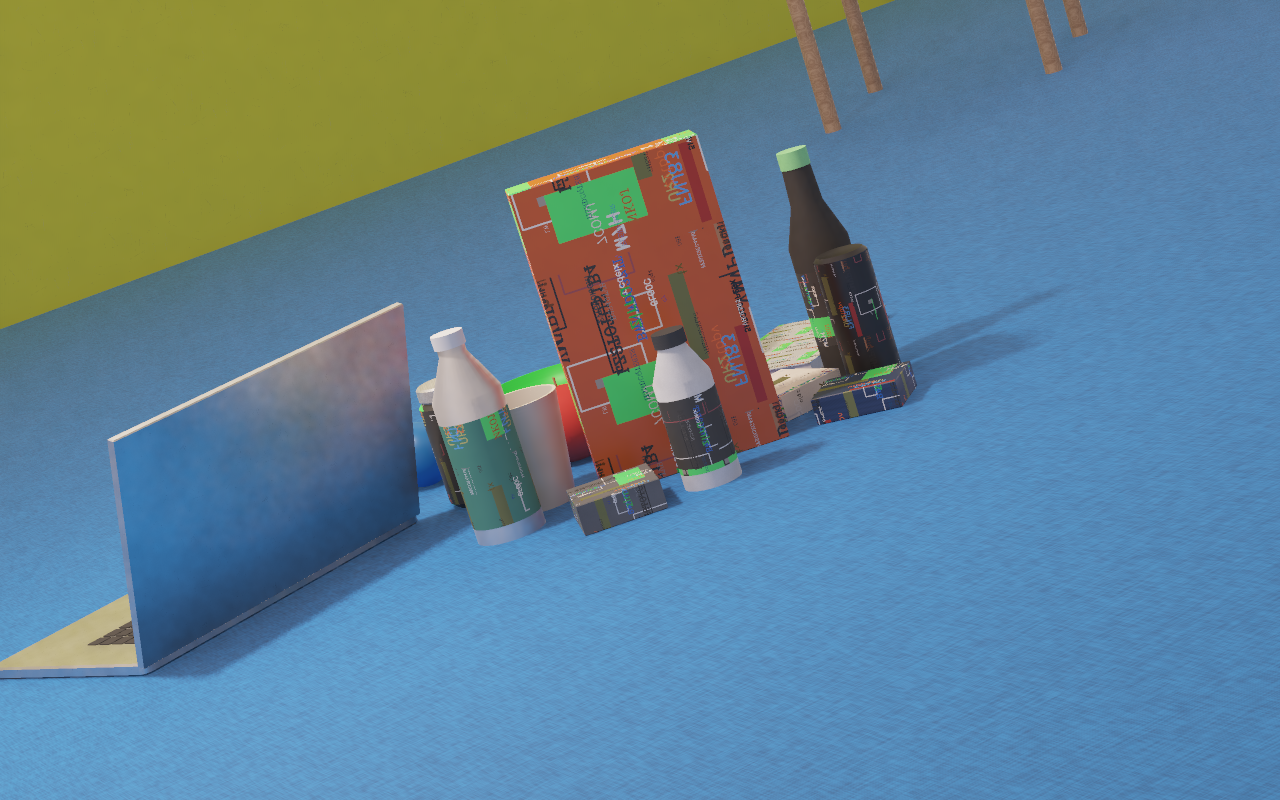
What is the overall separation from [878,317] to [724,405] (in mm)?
184

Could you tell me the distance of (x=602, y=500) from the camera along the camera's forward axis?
2.269m

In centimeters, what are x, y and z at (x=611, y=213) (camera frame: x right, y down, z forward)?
(-2.6, -16.8, 234.1)

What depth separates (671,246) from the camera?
235.2 cm

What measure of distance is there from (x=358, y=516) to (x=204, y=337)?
1.893 metres

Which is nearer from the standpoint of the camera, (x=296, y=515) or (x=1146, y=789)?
(x=1146, y=789)

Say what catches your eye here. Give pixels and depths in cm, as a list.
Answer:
- bottle (692, 413): 228.5 cm

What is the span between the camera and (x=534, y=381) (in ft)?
9.392

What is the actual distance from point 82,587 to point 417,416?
49.9 cm

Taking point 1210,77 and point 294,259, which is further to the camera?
point 294,259

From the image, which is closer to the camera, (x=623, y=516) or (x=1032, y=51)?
(x=623, y=516)

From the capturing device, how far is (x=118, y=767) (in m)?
2.029

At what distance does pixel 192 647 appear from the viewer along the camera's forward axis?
2.310 metres

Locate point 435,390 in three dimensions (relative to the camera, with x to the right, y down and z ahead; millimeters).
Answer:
(-183, -9, 2332)

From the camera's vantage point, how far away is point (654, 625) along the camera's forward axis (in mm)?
1956

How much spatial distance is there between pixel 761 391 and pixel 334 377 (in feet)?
1.282

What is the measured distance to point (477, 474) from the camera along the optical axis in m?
2.326

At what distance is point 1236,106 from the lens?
3371 millimetres
